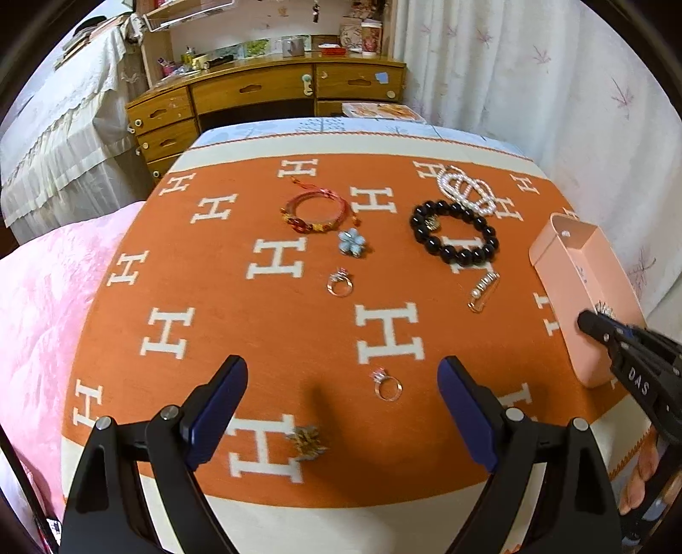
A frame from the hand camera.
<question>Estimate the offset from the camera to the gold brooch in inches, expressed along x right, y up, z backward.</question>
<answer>(-0.7, -3.5, -5.3)</answer>
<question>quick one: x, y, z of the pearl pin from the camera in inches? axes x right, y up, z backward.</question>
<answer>(4.9, -0.1, -7.9)</answer>
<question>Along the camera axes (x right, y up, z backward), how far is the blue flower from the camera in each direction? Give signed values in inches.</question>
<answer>(0.4, 1.5, -8.3)</answer>
